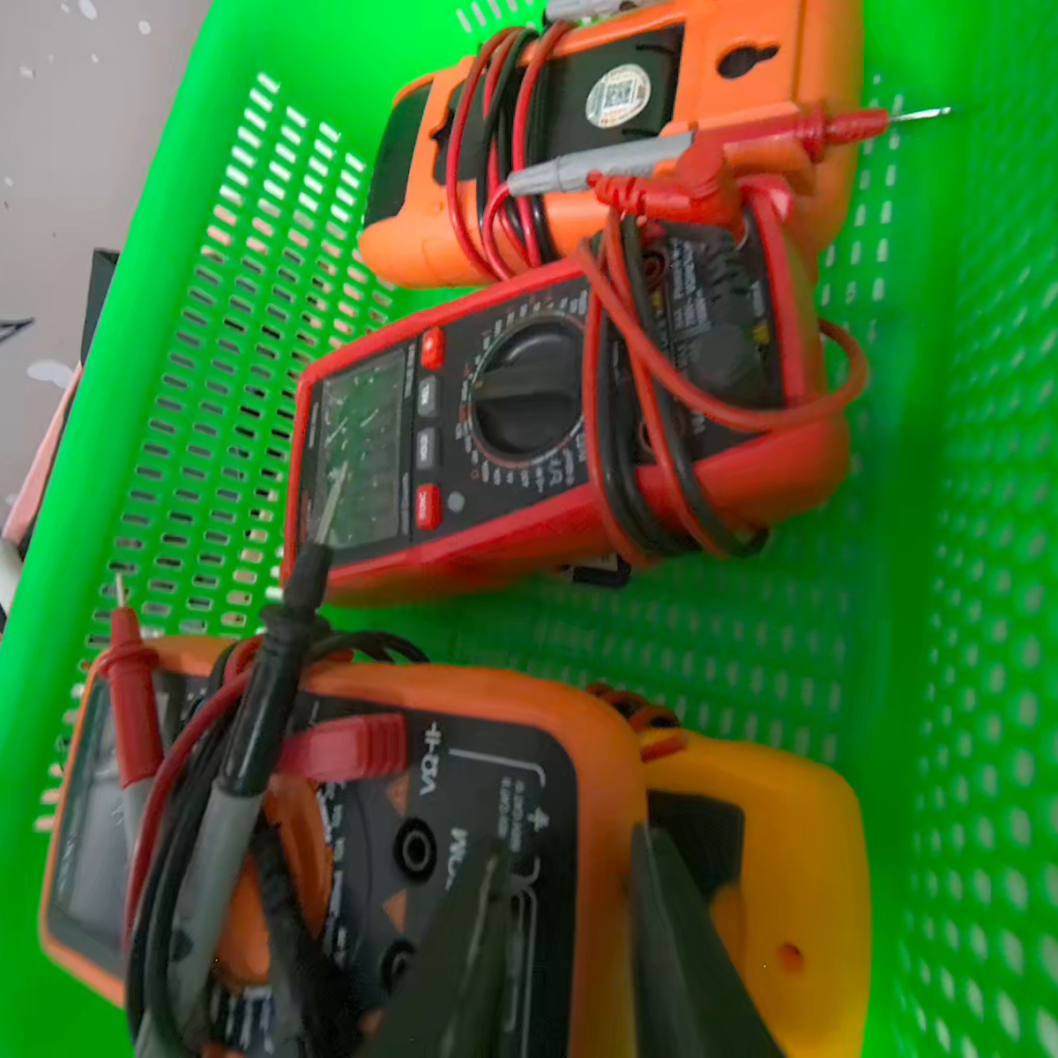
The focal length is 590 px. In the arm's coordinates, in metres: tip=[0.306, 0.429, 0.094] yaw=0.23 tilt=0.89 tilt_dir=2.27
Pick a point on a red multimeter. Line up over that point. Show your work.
Red multimeter: pixel (440, 413)
Going straight down, the gripper lands at: (567, 861)
Offset right in the picture ≈ -0.053 m
Offset up in the picture ≈ 0.097 m
Picture right, in the arm's axes = (cos(yaw), sin(yaw)) = (cos(0.23), sin(0.23)) = (0.974, 0.228)
Picture up, in the arm's axes = (-sin(yaw), cos(yaw)) = (-0.228, 0.974)
Move = offset right × picture right + offset up × picture up = -0.053 × (0.974, 0.228) + 0.097 × (-0.228, 0.974) = (-0.074, 0.082) m
Goal = tip + move = (0.306, 0.429) + (-0.074, 0.082) = (0.232, 0.511) m
Distance to move = √((-0.074)² + 0.082²) = 0.110 m
Lined up to begin with (within 0.02 m)? 0.110 ≥ 0.02, so no
